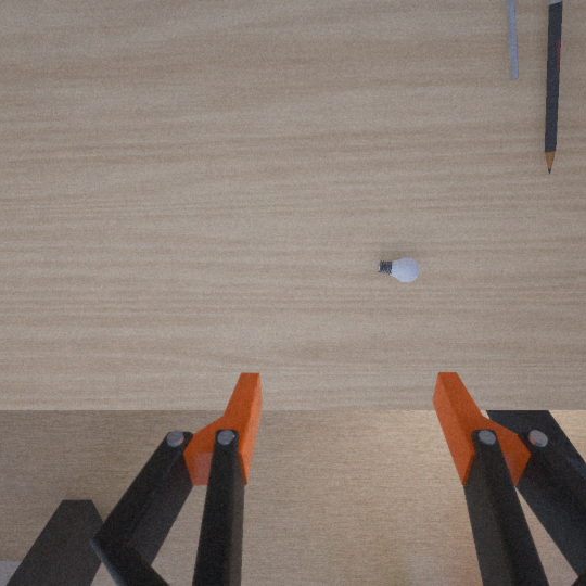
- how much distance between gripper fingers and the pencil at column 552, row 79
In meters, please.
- 0.316 m.
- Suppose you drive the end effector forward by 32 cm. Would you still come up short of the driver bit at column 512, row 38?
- Nope.
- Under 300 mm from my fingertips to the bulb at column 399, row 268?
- Yep.
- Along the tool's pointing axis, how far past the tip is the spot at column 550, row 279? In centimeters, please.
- 24.2 cm.
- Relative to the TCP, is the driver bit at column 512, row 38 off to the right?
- Yep.
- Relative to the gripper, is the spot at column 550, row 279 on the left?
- Nope.
